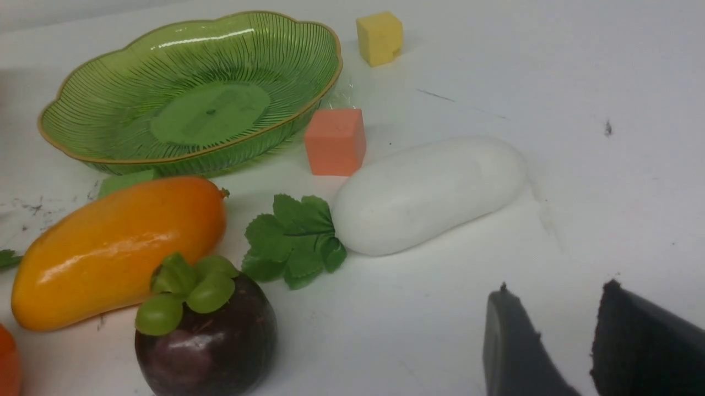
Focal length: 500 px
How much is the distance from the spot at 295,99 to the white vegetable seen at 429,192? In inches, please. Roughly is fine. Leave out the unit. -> 8
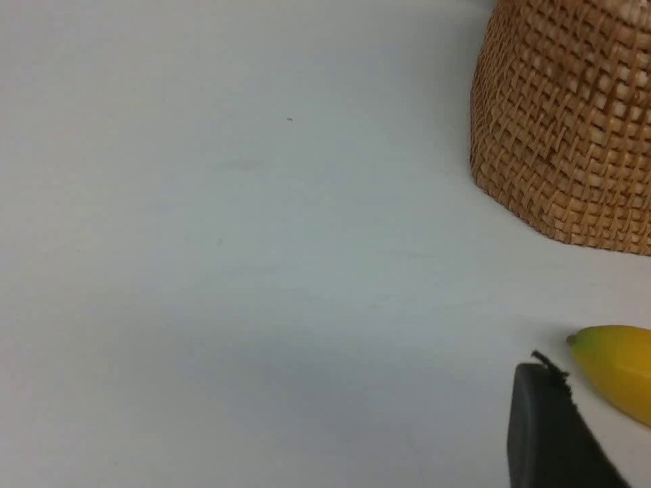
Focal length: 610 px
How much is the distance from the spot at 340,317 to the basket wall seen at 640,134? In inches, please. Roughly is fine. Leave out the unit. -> 6
